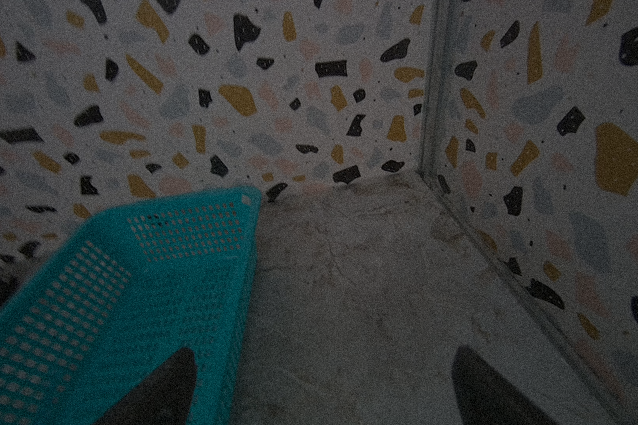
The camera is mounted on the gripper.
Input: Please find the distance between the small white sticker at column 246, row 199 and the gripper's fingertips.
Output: From the end effector fingertips to the small white sticker at column 246, row 199 it is 12.2 inches.
